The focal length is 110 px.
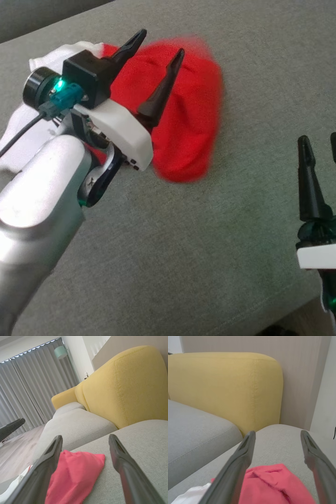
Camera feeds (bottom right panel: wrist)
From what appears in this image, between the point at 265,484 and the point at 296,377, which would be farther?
the point at 296,377

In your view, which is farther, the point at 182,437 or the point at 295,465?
the point at 182,437

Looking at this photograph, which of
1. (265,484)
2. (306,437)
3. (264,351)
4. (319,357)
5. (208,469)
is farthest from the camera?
(264,351)

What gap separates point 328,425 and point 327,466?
3.424ft

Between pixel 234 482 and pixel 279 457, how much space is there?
29.7cm

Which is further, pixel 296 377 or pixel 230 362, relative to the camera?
pixel 296 377

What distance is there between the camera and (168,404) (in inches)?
33.07

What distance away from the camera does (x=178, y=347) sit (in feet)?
4.97

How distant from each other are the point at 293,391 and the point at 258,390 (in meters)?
0.29

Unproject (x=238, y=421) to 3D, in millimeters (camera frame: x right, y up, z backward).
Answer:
(-77, -8, -688)

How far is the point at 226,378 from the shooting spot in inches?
25.47

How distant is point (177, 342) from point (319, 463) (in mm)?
1909

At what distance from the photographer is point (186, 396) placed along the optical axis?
103.8 cm

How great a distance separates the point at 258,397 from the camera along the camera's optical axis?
0.59m

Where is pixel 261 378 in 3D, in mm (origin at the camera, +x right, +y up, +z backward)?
(48, 204, -568)

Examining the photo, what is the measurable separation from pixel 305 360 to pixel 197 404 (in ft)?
2.65

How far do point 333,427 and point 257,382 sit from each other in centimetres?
77.9

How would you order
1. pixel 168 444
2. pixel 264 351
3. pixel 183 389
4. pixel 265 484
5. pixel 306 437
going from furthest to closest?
1. pixel 183 389
2. pixel 264 351
3. pixel 168 444
4. pixel 265 484
5. pixel 306 437

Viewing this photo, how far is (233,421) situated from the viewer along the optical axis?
2.339 feet

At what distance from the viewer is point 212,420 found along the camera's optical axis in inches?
25.60

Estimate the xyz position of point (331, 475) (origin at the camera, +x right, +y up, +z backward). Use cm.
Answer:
(4.3, -3.1, -5.3)

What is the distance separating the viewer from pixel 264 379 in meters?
0.58

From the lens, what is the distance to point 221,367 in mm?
659
